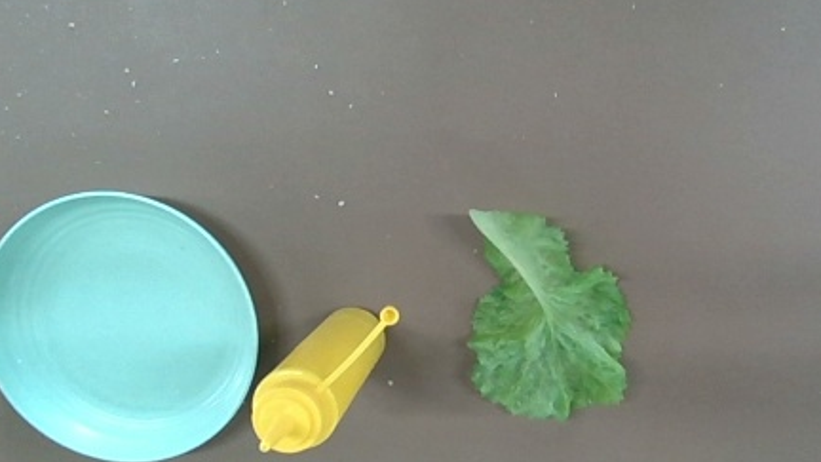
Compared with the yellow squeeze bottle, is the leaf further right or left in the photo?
right

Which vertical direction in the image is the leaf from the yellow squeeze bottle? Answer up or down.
up

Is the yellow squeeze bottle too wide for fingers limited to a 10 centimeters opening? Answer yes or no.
no

